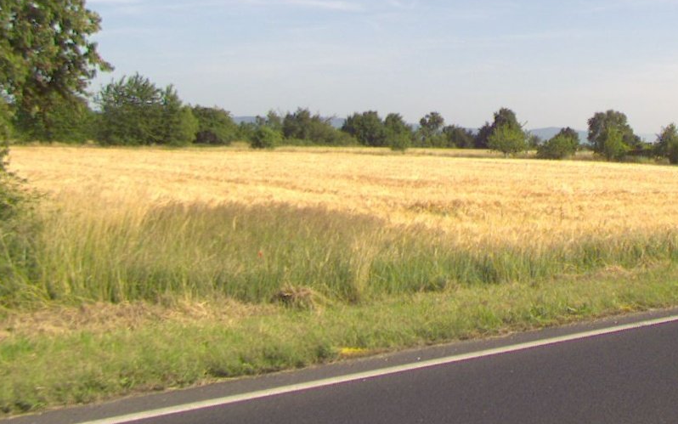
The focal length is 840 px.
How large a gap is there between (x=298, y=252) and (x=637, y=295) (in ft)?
15.7

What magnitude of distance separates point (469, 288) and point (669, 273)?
2.97 m

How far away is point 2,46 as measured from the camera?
17760 millimetres

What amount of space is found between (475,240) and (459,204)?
34.0 ft

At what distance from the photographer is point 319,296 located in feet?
34.6

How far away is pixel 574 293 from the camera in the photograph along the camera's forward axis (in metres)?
9.63

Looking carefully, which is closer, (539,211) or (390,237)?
(390,237)

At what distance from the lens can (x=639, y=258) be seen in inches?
551

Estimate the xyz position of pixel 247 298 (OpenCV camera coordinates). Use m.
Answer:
(-1.08, 1.01, 10.58)

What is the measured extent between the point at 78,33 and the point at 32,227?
23.6ft

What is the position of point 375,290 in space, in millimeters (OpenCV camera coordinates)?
(495, 951, 10793)

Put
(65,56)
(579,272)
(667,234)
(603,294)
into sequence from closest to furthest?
(603,294) → (579,272) → (667,234) → (65,56)

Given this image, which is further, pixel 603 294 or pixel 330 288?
pixel 330 288

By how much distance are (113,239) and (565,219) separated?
1138 centimetres

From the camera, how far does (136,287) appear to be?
33.2ft

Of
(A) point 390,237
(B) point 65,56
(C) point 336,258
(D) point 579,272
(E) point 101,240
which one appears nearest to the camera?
(E) point 101,240

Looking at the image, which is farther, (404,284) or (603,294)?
(404,284)

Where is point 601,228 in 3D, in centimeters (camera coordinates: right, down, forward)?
(535, 35, 1667)

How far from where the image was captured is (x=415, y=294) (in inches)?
448

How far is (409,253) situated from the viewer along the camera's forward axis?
37.9 ft

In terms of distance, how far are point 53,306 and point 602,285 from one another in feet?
21.0

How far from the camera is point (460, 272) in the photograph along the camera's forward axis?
11.7m

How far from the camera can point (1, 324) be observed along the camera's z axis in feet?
30.1
